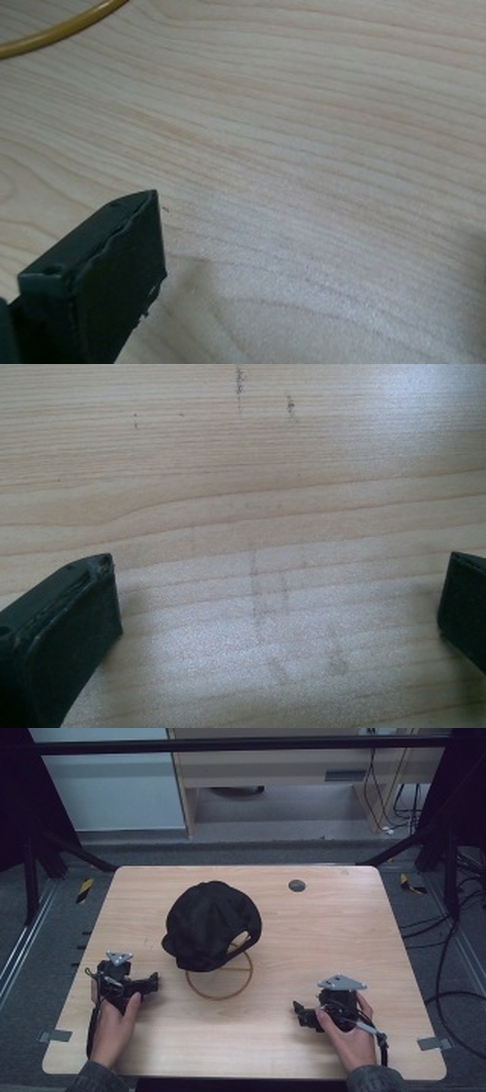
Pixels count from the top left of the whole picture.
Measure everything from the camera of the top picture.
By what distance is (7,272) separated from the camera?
0.400ft

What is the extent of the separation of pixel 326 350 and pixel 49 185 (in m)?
0.10

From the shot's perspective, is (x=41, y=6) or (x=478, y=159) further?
(x=41, y=6)

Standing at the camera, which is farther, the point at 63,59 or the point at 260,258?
the point at 63,59

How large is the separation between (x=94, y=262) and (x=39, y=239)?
7.1 cm

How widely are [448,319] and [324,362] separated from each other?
3.3 centimetres

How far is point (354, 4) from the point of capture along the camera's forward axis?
151 mm

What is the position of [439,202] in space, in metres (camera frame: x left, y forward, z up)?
(-0.057, 0.103, -0.006)

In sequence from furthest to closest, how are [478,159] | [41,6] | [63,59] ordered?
[41,6]
[63,59]
[478,159]

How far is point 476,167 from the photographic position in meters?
0.11

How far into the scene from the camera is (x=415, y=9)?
14.3 centimetres

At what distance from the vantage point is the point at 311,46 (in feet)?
0.47

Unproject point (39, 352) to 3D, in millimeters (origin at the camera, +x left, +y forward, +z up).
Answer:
(32, 64, -27)

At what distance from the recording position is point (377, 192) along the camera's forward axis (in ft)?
0.36

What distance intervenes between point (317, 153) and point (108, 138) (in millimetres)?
74

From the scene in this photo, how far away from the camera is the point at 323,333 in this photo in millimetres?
94

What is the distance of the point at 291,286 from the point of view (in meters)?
0.10
